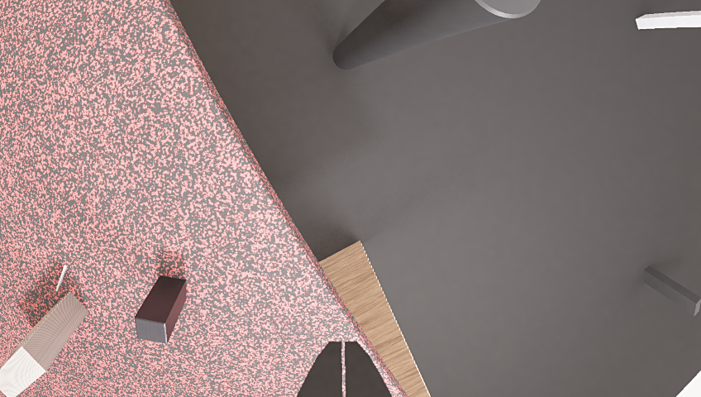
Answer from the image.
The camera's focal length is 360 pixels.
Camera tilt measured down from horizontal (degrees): 71
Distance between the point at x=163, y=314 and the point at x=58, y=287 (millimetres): 156
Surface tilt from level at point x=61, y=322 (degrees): 90
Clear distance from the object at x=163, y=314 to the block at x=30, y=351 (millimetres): 96
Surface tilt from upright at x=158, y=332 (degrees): 90
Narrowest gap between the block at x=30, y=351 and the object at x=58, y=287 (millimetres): 8
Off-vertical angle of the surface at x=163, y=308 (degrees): 0
